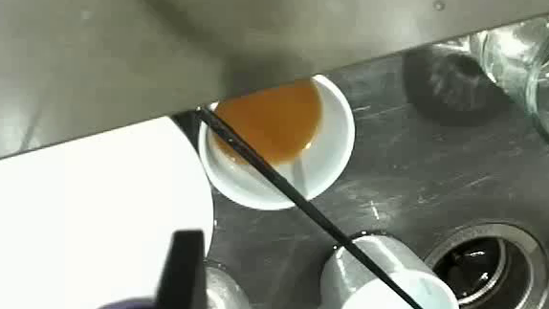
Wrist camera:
<question>Measured from the camera, is pixel [37, 100] farther than pixel [120, 156]?
a: Yes
b: No</question>
<answer>b: No</answer>
<question>Depth of pixel [67, 131] from the viewer?
a: 21 inches
b: 10 inches</question>
<answer>b: 10 inches</answer>
<question>Which of pixel [187, 224] or pixel [210, 287] is the shorter distance from the camera?
a: pixel [187, 224]
b: pixel [210, 287]</question>
<answer>a: pixel [187, 224]</answer>
<question>Tell me the distance from the viewpoint to pixel [51, 249].
a: 9 inches
b: 17 inches</question>
<answer>b: 17 inches</answer>
<question>Estimate the distance between the camera and pixel [173, 261].
a: 6 inches
b: 4 inches</question>
<answer>a: 6 inches</answer>
